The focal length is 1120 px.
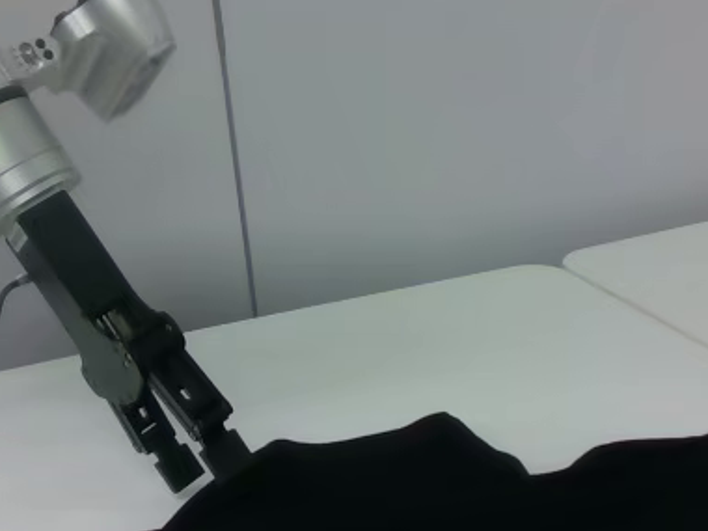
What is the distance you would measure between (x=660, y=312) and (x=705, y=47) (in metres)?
0.25

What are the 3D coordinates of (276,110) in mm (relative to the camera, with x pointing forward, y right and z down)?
(802, -55, -110)

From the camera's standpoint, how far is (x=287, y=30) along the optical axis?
0.79 metres

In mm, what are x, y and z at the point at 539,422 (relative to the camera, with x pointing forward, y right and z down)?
(600, 97, 82)

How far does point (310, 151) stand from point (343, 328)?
5.75 inches

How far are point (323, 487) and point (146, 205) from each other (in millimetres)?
326

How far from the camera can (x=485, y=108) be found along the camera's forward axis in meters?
0.84

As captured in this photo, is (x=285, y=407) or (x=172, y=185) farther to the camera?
(x=172, y=185)

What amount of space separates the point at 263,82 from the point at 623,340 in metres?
0.30

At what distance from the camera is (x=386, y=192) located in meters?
0.84

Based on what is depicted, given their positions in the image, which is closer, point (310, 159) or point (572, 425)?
point (572, 425)

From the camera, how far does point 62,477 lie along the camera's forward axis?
0.59 metres

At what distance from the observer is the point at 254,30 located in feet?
2.56

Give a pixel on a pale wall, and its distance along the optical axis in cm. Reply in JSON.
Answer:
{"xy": [472, 40], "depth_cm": 82.2}

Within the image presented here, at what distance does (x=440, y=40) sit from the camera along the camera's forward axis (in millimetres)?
816

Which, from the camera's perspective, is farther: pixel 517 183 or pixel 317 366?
pixel 517 183

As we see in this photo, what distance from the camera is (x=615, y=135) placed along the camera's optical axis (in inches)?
34.57

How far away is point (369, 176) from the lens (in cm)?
83.8
